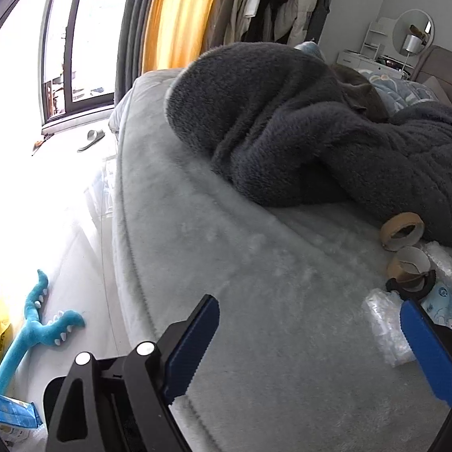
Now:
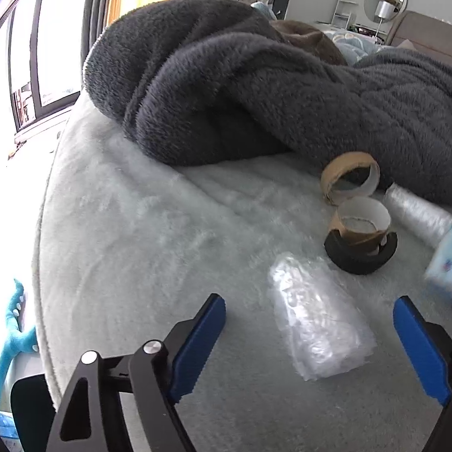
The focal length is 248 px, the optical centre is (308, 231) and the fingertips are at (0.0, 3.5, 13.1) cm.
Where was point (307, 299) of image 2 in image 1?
[393, 317]
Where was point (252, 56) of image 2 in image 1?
[348, 133]
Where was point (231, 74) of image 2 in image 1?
[330, 144]
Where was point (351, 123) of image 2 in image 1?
[407, 190]
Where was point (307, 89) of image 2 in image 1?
[381, 163]
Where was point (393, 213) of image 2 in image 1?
[430, 258]
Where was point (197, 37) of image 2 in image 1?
[289, 94]
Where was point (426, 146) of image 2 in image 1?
out of view
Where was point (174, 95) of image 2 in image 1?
[283, 154]
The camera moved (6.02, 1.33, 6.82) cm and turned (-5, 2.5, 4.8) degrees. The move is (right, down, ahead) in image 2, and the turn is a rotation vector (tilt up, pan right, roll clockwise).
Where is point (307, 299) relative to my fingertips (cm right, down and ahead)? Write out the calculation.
Same point in image 1: (393, 317)
Lens distortion: too large to triangulate
Estimated depth ≈ 10.3 cm
Right of the camera = (x - centre x) * depth / focal length = (307 - 308) * 10.3 / 248 = 0.0 cm
Down from the camera = (y - centre y) * depth / focal length = (299 - 231) * 10.3 / 248 = 2.8 cm
Offset = (right, down, depth) - fingertips = (0.0, 2.8, 10.3) - (0.0, 3.5, 13.1) = (0.0, -0.7, -2.8) cm
Would closing now pinch that exact spot? maybe
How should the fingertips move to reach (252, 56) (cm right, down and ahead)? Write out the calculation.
Same point in image 1: (348, 133)
Lens distortion: too large to triangulate
Estimated depth ≈ 14.4 cm
Right of the camera ≈ -4.0 cm
Down from the camera ≈ -12.7 cm
Offset = (right, down, depth) - fingertips = (-4.0, -12.7, 14.4) - (0.0, 3.5, 13.1) = (-4.0, -16.2, 1.3) cm
Would closing now pinch that exact spot? no
